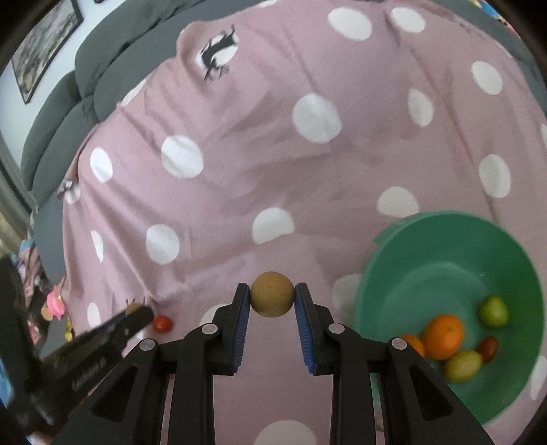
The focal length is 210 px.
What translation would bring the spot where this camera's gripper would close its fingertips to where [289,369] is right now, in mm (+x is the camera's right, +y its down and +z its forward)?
(17, 109, 66)

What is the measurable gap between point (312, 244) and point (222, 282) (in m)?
0.142

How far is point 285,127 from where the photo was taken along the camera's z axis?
257 mm

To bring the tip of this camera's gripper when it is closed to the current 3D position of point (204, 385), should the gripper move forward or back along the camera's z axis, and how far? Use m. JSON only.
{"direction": "back", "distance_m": 0.078}

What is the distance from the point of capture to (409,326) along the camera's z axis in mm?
172

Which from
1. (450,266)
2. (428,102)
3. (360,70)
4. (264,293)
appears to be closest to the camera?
(264,293)

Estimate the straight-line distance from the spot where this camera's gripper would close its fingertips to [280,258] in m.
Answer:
0.150

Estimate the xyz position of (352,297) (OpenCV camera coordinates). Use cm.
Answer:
(8.4, 6.7, 20.6)

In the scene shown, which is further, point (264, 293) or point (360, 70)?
point (360, 70)

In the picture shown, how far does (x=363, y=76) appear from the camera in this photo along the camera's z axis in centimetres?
21.4

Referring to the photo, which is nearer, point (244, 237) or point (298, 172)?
point (298, 172)

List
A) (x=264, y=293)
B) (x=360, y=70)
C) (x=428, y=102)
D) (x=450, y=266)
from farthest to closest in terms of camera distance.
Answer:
(x=428, y=102)
(x=360, y=70)
(x=450, y=266)
(x=264, y=293)

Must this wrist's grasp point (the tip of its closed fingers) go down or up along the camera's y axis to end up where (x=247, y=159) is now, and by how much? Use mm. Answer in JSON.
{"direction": "up", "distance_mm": 142}

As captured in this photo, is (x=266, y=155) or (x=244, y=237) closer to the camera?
(x=266, y=155)

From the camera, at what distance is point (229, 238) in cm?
34.6

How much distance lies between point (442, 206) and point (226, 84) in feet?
1.199

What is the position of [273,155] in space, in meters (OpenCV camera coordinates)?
(0.001, -0.111, 0.280)

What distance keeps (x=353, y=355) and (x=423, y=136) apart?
36.3cm

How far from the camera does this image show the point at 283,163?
0.944 ft

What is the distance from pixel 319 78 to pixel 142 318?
0.340m

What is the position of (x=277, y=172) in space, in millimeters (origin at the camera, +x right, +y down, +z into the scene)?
(6, -90, 297)

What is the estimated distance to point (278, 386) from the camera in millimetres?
186

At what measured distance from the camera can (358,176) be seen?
301mm

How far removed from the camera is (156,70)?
23.0 centimetres

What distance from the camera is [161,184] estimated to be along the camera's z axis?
302 mm

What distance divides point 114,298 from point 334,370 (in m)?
0.450

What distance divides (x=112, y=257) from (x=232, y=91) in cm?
36.4
